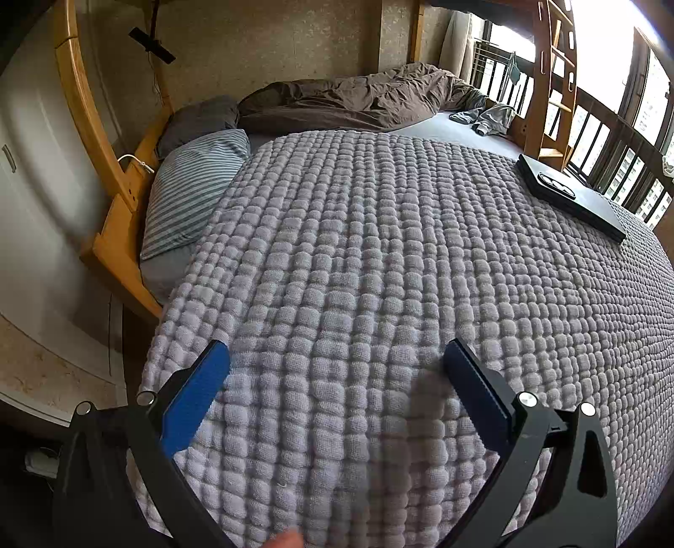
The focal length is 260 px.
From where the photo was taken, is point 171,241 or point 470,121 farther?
point 470,121

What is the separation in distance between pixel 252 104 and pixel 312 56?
800 millimetres

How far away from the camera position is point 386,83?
53.20 inches

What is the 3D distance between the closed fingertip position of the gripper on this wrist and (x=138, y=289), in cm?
78.9

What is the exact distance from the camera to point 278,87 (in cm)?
118.9

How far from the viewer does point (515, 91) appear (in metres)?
1.310

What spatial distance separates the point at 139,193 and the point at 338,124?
89.8 centimetres

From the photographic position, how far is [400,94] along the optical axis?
1271 mm

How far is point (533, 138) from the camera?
0.726 metres

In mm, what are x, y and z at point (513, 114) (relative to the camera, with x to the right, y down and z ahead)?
(1077, -967, 1028)

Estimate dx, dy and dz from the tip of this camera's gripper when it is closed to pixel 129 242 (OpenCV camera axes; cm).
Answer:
(-66.1, -15.1, 53.0)

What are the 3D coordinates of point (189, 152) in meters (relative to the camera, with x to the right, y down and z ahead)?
(-0.558, -0.491, 0.833)

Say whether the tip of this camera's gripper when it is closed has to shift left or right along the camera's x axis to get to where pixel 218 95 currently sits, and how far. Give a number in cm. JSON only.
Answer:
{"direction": "left", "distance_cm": 76.1}

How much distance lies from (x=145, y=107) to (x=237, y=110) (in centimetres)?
81.0

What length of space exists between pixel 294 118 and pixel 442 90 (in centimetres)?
108.2

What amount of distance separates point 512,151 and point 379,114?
75.1cm

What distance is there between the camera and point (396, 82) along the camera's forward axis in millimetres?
1367

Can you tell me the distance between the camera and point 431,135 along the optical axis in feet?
3.524

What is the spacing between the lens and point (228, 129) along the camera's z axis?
38.45 inches

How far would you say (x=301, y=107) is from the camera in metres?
1.100

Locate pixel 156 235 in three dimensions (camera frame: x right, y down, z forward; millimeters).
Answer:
(-526, -127, 654)

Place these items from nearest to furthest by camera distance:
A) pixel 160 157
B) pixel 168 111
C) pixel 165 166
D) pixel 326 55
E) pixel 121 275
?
pixel 121 275, pixel 165 166, pixel 160 157, pixel 168 111, pixel 326 55

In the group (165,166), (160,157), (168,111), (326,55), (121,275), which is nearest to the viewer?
(121,275)

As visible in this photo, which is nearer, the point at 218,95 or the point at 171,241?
the point at 171,241

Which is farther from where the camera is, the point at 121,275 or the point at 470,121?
the point at 470,121

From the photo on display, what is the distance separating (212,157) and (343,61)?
5.141ft
